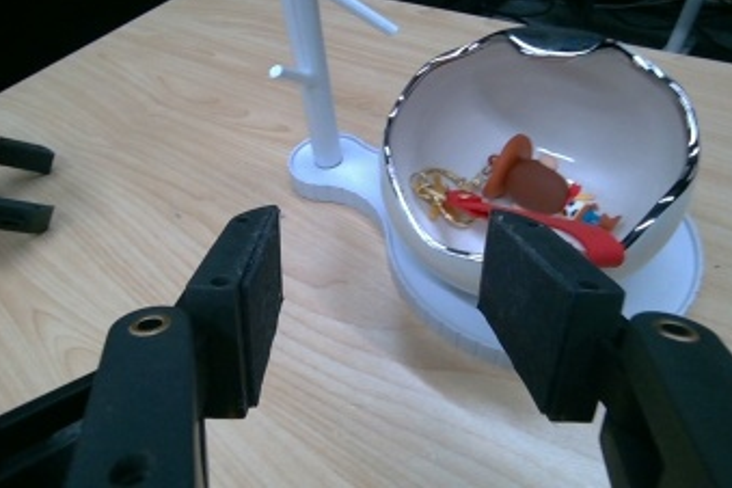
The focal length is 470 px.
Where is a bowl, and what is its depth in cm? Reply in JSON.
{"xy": [553, 85], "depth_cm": 24.6}
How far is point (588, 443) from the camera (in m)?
0.21
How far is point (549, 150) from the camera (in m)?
0.26
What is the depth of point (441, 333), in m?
0.24
